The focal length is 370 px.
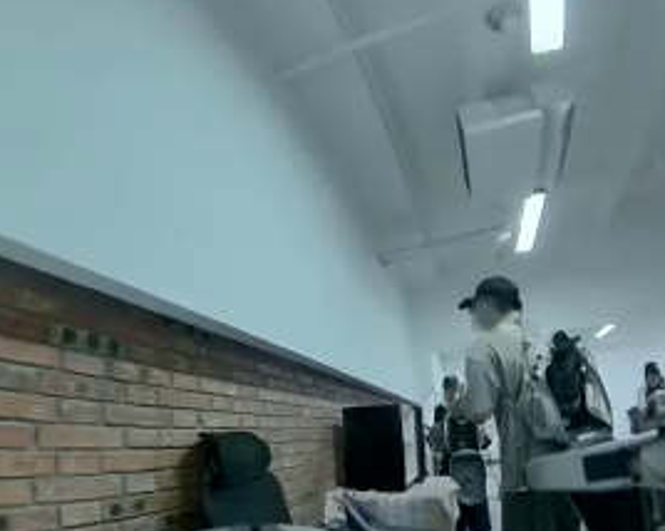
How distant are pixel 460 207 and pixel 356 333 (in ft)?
7.109

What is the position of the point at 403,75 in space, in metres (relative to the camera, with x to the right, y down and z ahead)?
(0.498, -1.263, 2.482)

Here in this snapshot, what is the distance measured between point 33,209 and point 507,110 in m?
2.542

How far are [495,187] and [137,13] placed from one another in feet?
8.586

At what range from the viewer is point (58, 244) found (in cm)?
59.0

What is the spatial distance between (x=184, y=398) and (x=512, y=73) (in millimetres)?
2830

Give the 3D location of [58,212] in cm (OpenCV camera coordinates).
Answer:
(-51.9, -12.4, 60.6)

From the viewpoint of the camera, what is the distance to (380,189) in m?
3.347

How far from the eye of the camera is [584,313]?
4268 mm

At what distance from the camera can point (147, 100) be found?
96.7cm

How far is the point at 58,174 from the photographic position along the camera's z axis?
0.626 meters

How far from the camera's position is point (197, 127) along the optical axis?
118.6 centimetres

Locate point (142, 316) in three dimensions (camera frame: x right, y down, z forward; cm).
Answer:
(-51.8, 13.0, 93.2)

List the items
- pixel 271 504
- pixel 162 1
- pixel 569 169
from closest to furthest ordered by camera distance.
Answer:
1. pixel 271 504
2. pixel 162 1
3. pixel 569 169

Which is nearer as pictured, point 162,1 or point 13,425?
point 13,425

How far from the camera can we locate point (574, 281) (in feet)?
14.365

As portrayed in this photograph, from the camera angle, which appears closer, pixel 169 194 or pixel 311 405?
pixel 169 194

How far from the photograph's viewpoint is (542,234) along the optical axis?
447.6 cm

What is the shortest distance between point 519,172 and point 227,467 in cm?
276.1

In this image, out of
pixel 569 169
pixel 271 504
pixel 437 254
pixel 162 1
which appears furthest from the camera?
pixel 437 254

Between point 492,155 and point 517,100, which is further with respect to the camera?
point 492,155

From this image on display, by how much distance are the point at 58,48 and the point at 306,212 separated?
143.9cm

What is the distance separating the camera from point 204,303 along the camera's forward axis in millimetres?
987
